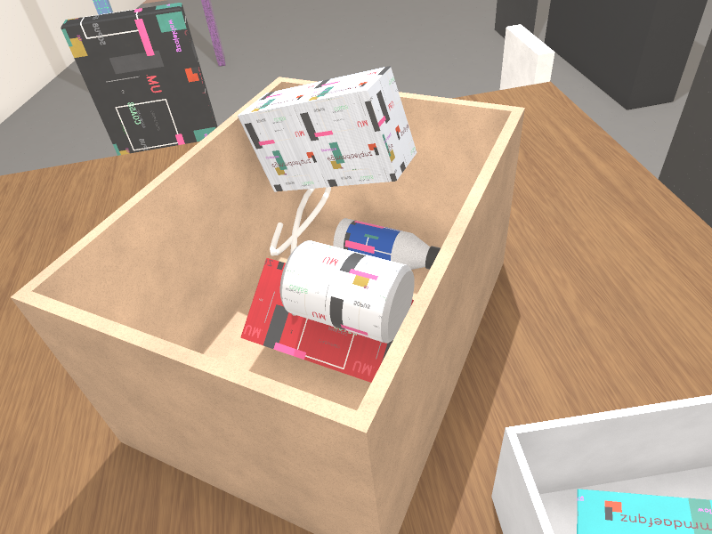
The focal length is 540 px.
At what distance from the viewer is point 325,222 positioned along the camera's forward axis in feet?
2.58

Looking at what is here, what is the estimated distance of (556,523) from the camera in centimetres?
46.4

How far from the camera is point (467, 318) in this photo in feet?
1.77

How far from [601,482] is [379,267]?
0.28 meters

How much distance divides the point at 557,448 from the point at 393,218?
38.0 centimetres

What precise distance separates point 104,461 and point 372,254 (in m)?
0.38

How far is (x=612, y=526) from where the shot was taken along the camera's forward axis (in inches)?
14.76

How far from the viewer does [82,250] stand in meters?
0.45

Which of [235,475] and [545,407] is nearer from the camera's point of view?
[235,475]

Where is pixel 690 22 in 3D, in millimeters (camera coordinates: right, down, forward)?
(1262, -923, 2030)

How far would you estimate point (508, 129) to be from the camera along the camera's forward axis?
0.53 metres

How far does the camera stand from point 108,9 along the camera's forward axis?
2.26 metres

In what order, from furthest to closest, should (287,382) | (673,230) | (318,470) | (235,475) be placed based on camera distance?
(673,230) > (287,382) > (235,475) > (318,470)

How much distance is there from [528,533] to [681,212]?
55.9 cm

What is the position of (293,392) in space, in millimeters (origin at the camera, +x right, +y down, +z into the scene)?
(-38, 77, 327)

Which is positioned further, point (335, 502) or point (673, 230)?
point (673, 230)

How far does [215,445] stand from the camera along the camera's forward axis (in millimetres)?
433

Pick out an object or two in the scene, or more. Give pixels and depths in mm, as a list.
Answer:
- can [347, 289]: 473 mm
- bottle [384, 244]: 681 mm
- box [331, 133]: 553 mm
